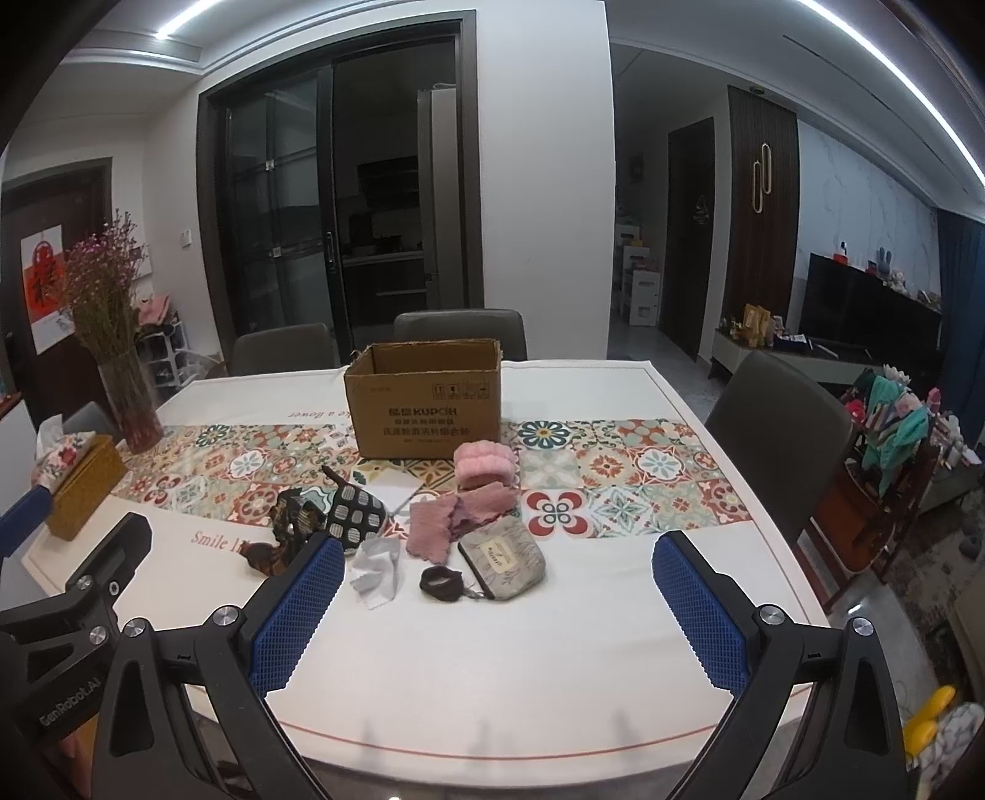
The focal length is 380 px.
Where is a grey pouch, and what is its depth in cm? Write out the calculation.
Location: (500, 551)
Opposite edges: (474, 574), (534, 540)
Size in the image = sqrt((534 - 474)**2 + (574 - 540)**2) = 69 px
Actual size ~ 7.8 cm
Distance from the camera = focal length * actual size / size in the image = 380 * 7.8 / 69 = 43.0 cm
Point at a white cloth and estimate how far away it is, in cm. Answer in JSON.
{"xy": [374, 570], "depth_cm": 38.5}
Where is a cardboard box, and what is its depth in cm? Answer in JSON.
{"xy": [418, 398], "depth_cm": 53.7}
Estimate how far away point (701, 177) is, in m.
2.299
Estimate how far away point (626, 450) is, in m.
0.605
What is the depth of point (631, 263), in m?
3.566
